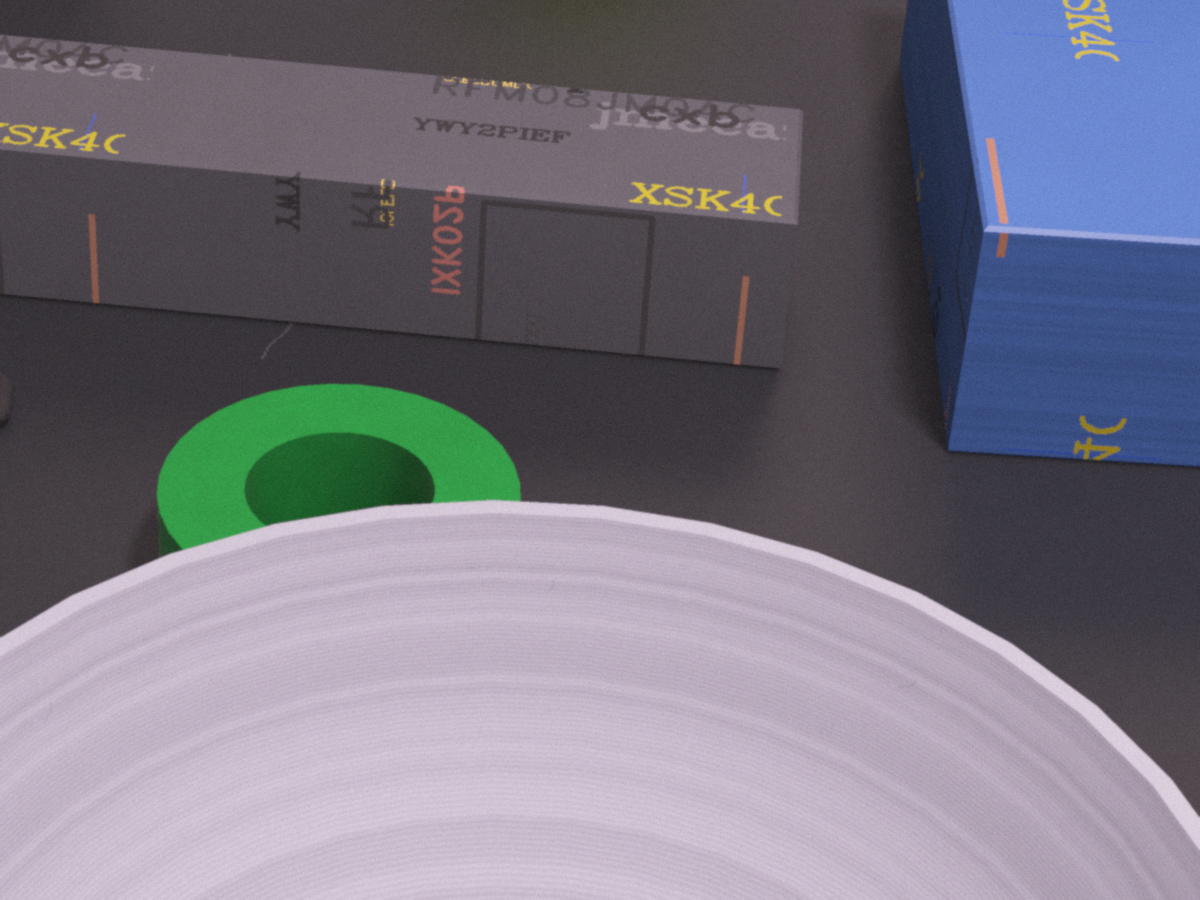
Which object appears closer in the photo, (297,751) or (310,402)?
(297,751)

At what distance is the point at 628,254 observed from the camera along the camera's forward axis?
549mm

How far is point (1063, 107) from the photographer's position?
55.1 cm

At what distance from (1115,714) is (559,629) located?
10.7cm

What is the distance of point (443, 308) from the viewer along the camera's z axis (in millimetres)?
559

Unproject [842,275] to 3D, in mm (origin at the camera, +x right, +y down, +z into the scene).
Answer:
(49, -35, 591)

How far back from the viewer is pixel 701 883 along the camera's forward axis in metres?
0.429

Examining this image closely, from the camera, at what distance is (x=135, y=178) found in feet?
1.797

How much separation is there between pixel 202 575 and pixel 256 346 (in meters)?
0.144

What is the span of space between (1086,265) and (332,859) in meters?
0.181

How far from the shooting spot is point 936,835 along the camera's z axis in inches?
16.40

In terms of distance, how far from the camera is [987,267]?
51.9cm

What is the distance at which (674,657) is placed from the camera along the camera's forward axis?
17.07 inches

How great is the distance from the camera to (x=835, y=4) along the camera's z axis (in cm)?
68.5

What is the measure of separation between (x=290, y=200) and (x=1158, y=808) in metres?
0.226

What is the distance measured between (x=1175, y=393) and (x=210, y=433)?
17.5 centimetres

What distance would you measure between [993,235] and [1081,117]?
4.6 cm

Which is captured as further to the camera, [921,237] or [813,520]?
[921,237]

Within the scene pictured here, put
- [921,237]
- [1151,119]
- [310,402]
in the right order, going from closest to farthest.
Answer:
[310,402] → [1151,119] → [921,237]

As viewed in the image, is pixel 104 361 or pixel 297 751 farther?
pixel 104 361

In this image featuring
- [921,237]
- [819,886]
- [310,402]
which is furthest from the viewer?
[921,237]

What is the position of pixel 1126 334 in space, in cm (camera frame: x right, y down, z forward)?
(9.5, -2.1, 52.7)

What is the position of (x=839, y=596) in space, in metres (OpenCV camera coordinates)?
(0.035, 0.021, 0.425)
